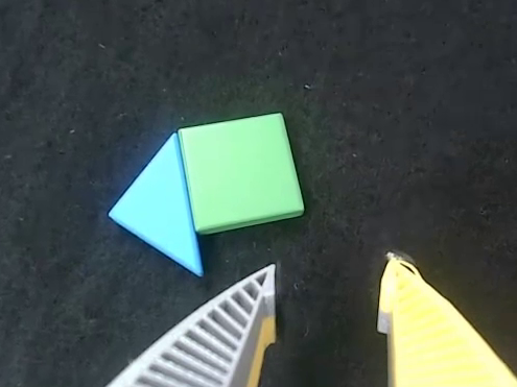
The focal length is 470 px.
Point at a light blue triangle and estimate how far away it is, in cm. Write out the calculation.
Position in the image: (158, 212)
Edge pixels: (111, 218), (189, 204)
Apparent size = √((189 - 111)² + (218 - 204)²) = 79 px
Actual size ≈ 2.4 cm
Distance from the camera = focal length · actual size / apparent size = 470 · 2.4 / 79 = 14.3 cm
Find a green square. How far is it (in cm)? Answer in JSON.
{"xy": [240, 171], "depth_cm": 15.3}
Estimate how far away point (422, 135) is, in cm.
17.3
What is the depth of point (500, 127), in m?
0.177
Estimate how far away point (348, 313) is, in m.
0.155
